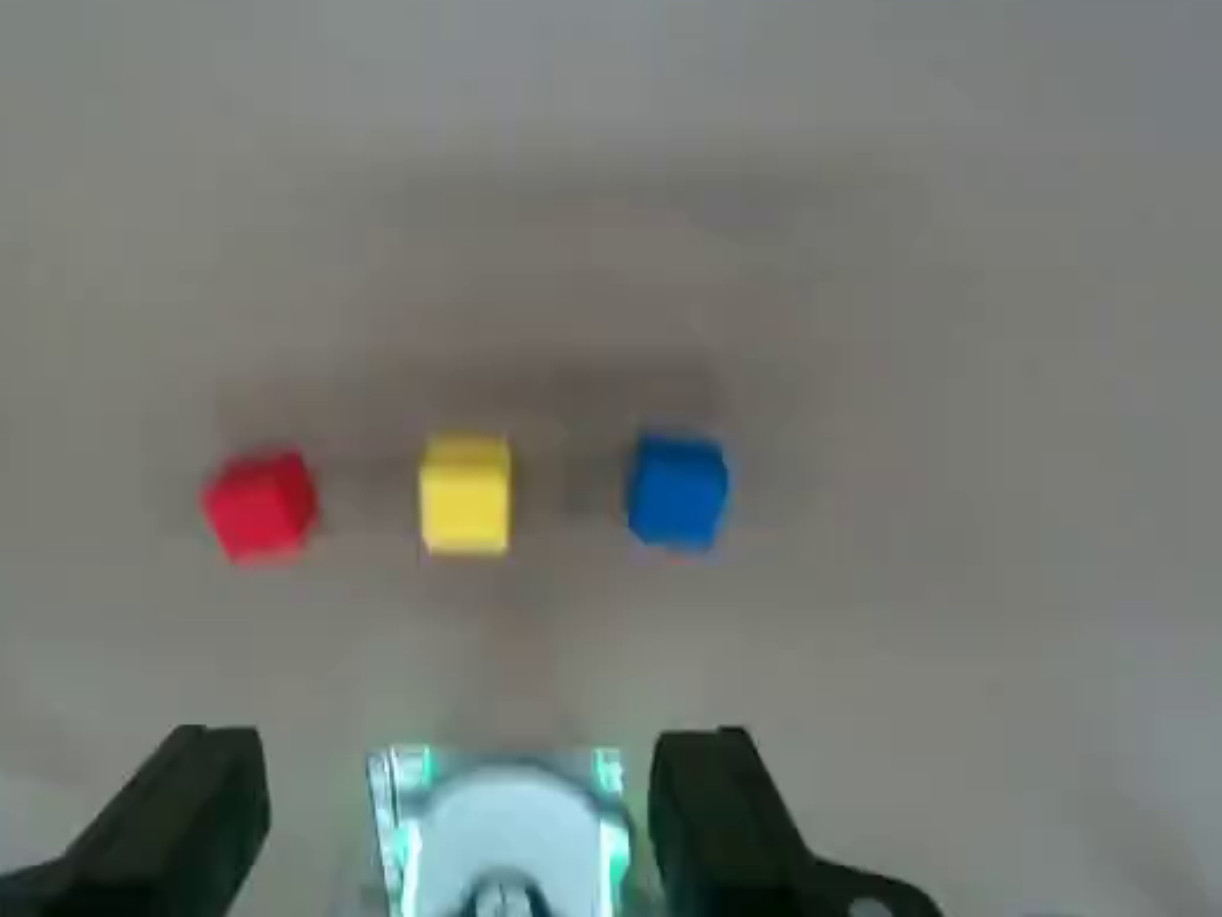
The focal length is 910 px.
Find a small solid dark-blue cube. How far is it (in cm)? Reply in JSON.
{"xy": [681, 477], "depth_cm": 52.2}
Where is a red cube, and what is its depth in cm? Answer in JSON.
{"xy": [263, 498], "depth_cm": 53.3}
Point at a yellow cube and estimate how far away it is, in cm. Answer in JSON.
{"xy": [465, 470], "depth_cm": 54.3}
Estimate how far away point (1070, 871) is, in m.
0.726
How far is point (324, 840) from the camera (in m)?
0.739
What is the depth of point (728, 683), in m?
0.649
